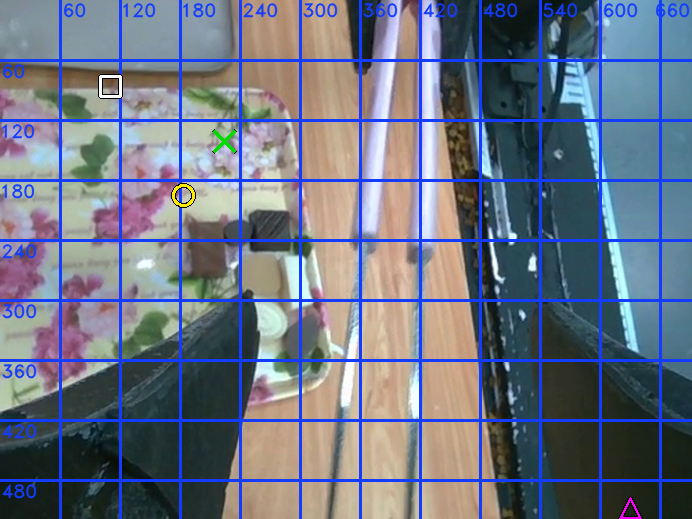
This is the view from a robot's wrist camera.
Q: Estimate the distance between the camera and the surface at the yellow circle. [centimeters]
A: The z-distance from the camera to the surface at the yellow circle is 40.5 cm.
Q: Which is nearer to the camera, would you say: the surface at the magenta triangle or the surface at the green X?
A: Checking the surface at the magenta triangle against the surface at the green X, the one with less depth is the surface at the magenta triangle.
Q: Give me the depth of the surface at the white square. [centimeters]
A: The distance between the lens and the surface at the white square is 41.2 cm.
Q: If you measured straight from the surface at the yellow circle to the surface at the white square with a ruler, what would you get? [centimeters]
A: In the real scene, the surface at the yellow circle and the surface at the white square are separated by 9.1 cm, point to point.
